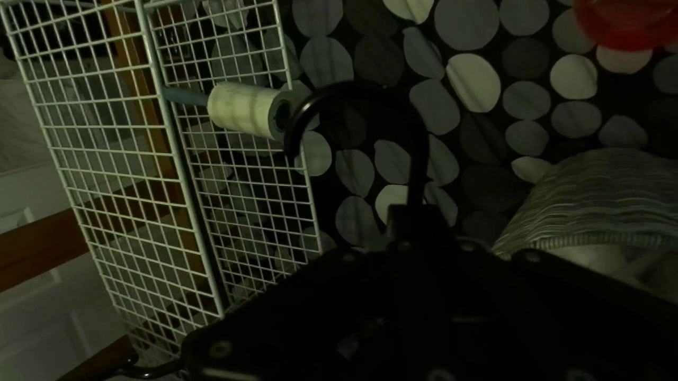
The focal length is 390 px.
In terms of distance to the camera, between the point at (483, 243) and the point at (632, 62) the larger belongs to the point at (483, 243).
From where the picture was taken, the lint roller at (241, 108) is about 0.478 m away.
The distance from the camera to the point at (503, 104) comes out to 0.508 m.
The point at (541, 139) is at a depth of 0.504 m.
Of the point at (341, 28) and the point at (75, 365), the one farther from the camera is the point at (75, 365).
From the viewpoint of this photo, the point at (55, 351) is 1.379 m away.
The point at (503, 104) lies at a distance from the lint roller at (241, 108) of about 0.336 m.
